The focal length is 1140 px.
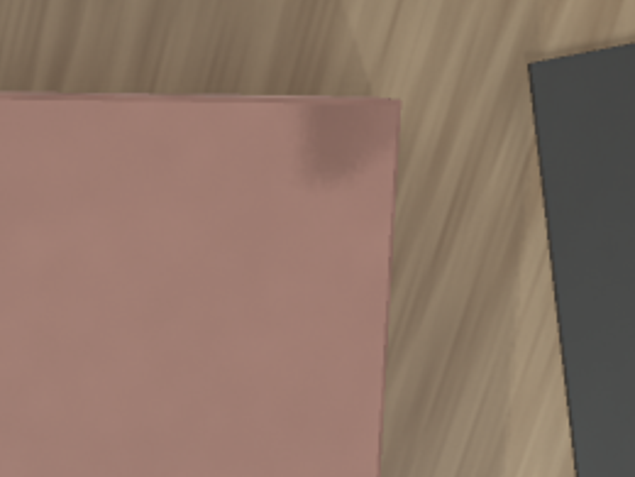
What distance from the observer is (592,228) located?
0.228 m

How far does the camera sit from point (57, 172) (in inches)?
7.40

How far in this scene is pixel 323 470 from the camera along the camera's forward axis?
20.0cm

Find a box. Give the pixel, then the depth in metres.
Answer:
[118, 390], 0.194 metres

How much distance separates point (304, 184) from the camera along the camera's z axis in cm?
19.3
